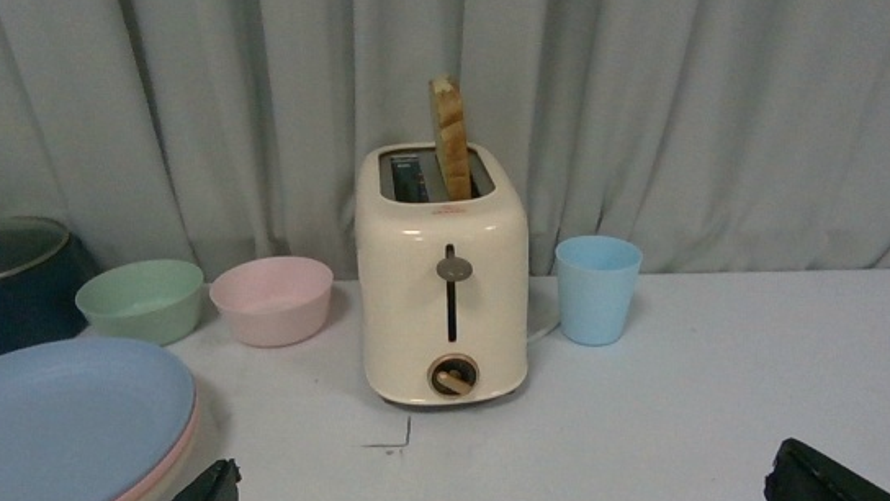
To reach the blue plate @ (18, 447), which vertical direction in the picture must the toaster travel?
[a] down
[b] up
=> a
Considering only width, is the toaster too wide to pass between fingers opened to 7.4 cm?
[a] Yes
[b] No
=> a
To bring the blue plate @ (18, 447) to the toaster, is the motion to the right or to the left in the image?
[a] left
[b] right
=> b
